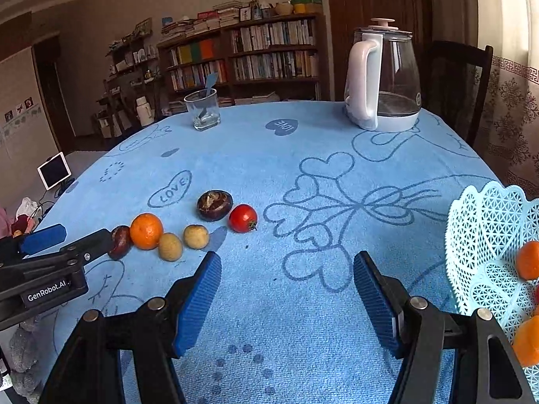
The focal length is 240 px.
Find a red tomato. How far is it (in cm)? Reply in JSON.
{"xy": [243, 219], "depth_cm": 23.5}
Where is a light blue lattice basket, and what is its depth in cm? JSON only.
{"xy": [489, 222], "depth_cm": 17.7}
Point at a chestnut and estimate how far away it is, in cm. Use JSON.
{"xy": [214, 205], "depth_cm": 25.6}
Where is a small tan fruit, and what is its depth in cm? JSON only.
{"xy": [170, 248], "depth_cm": 21.2}
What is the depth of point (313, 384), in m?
0.123
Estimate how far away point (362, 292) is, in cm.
9.9
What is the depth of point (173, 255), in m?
0.214
